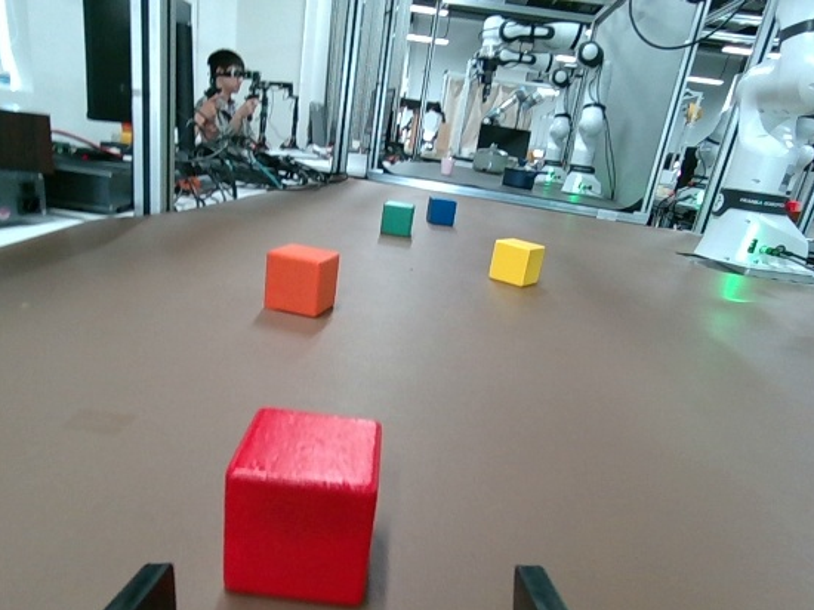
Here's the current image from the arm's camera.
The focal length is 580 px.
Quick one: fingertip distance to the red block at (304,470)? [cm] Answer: 4 cm
